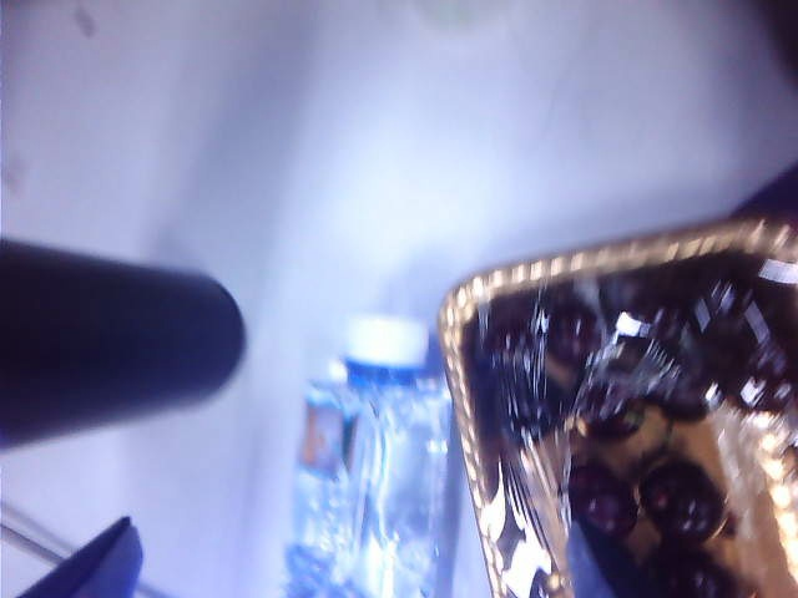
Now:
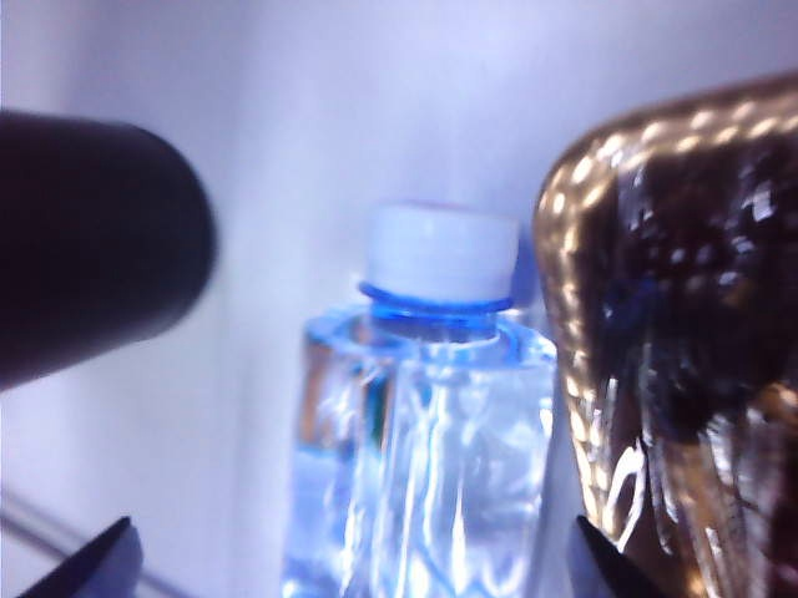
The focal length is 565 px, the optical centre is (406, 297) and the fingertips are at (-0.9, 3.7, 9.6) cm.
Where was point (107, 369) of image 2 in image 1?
[157, 431]
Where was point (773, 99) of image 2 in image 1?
[553, 265]
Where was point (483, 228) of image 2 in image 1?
[409, 327]
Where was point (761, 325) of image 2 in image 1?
[559, 381]
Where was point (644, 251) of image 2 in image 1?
[495, 343]
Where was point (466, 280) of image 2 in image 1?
[399, 354]
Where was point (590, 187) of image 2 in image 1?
[465, 308]
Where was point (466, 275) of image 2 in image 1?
[399, 351]
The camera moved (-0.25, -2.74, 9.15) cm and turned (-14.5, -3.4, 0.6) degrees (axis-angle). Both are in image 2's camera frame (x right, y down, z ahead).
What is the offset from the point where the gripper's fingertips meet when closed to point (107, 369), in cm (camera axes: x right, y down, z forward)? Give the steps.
Match in image 1: (157, 431)
Lens distortion: small
Without the rotation = (157, 431) rotated by (14.5, 3.4, -0.6) degrees = (203, 286)
Shift in x = 203 - 107 = 96 px
Pixels from centre = 203 - 406 = -203 px
Depth = (focal length * move right - pixels from centre * move ahead) / shift = (565 * (-0.25) - (-203) * 9.15) / 96 = (-141.25 - (-1857.45)) / 96 = 1716.2 / 96 = 17.9 cm
Right of the camera = (x - centre x) * depth / focal length = (107 - 406) * 17.9 / 565 = -9.5 cm
Down from the camera = (y - centre y) * depth / focal length = (369 - 297) * 17.9 / 565 = 2.3 cm
From the fingertips = (right, down, depth) - fingertips = (-9.5, 2.3, 17.9) - (-0.9, 3.7, 9.6) = (-8.6, -1.4, 8.3) cm
Between the fingers? no
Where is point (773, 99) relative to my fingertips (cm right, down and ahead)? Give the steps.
Match in image 1: (553, 265)
Lens distortion: small
Without the rotation = (553, 265) rotated by (14.5, 3.4, -0.6) degrees = (597, 112)
Shift in x = 597 - 773 = -176 px
Pixels from centre = 597 - 406 = 191 px
Depth = (focal length * move right - pixels from centre * move ahead) / shift = (565 * (-0.25) - 191 * 9.15) / (-176) = (-141.25 - 1747.65) / (-176) = -1888.9 / (-176) = 10.7 cm
Right of the camera = (x - centre x) * depth / focal length = (773 - 406) * 10.7 / 565 = 7.0 cm
Down from the camera = (y - centre y) * depth / focal length = (99 - 297) * 10.7 / 565 = -3.7 cm
From the fingertips = (right, down, depth) - fingertips = (7.0, -3.7, 10.7) - (-0.9, 3.7, 9.6) = (7.9, -7.4, 1.1) cm
Between the fingers? no
